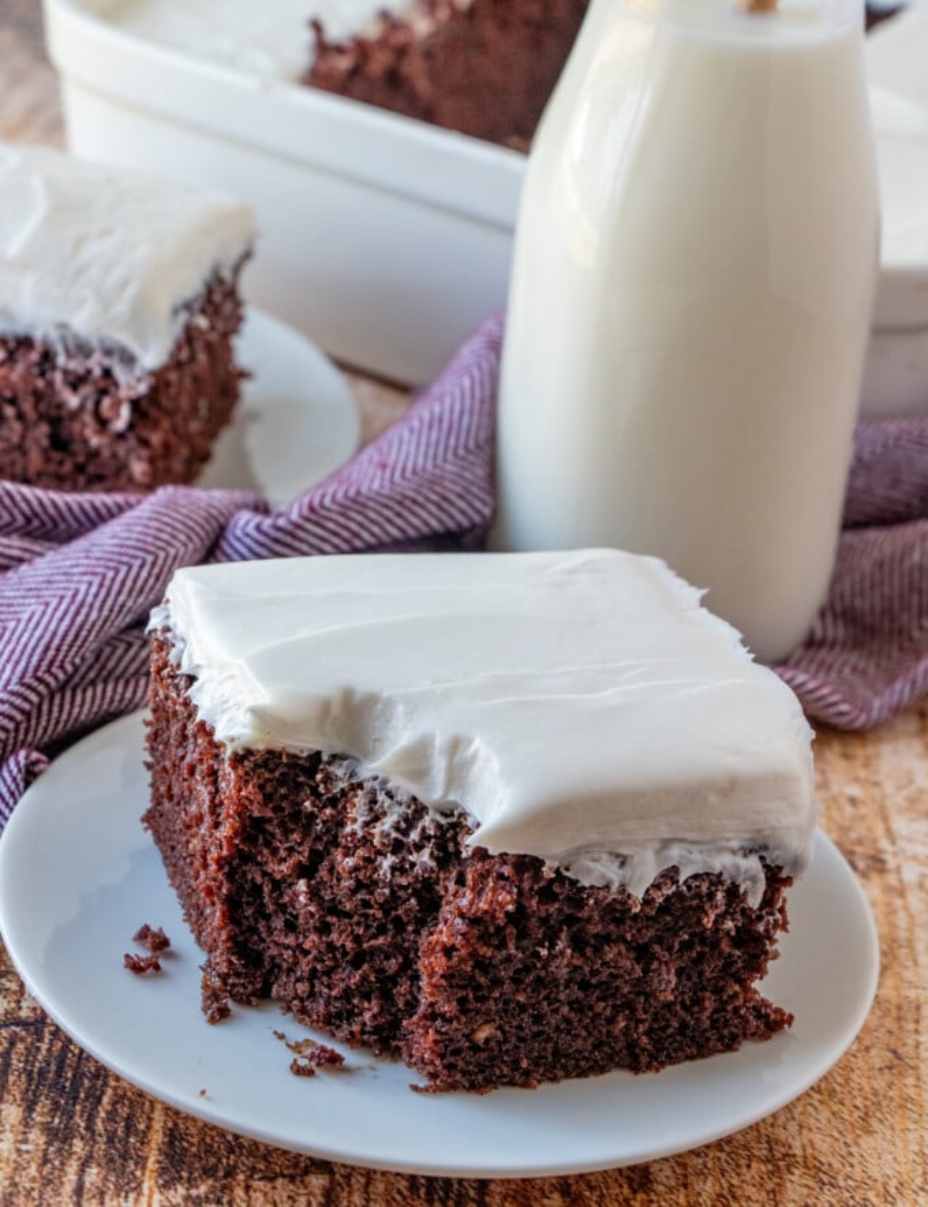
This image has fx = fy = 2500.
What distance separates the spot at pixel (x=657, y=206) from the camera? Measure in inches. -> Seen from the camera, the spot at pixel (x=657, y=206) lies at a depth of 15.8 inches.
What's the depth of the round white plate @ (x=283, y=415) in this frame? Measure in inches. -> The camera is separated from the round white plate @ (x=283, y=415) by 19.9 inches.
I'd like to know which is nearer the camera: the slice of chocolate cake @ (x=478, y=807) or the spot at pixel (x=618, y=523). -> The slice of chocolate cake @ (x=478, y=807) and the spot at pixel (x=618, y=523) differ in depth, and the closer of them is the slice of chocolate cake @ (x=478, y=807).
